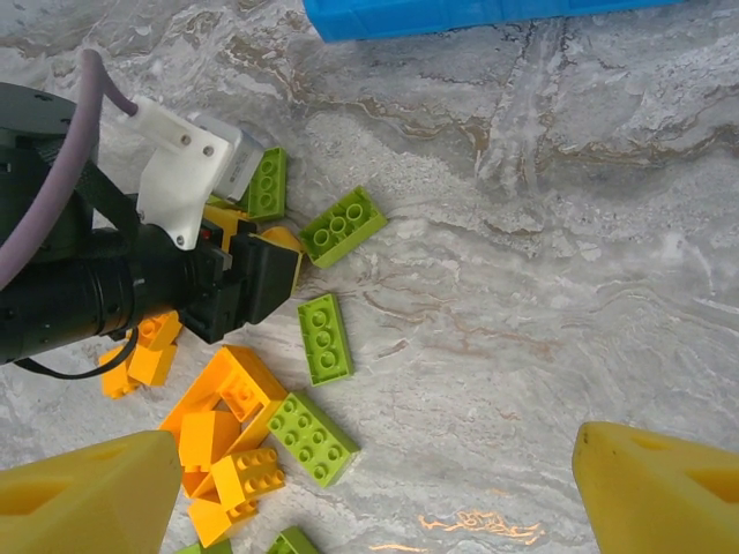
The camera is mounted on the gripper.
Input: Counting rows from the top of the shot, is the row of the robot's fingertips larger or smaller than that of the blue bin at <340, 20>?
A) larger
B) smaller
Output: A
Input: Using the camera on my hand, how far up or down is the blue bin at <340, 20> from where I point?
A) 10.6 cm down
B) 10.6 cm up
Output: B
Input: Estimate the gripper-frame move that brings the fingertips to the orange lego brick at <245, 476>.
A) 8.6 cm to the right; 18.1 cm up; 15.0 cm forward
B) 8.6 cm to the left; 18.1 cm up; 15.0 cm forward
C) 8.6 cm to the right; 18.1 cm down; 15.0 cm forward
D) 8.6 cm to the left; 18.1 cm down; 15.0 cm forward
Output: D
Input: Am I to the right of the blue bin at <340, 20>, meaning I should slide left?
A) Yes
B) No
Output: A
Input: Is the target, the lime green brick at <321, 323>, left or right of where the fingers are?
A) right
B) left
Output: B
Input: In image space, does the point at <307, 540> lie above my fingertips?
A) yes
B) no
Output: B
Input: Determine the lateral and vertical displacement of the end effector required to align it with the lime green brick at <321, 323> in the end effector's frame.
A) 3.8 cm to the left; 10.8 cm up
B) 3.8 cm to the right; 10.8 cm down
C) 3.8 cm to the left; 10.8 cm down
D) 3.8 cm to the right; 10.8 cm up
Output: C
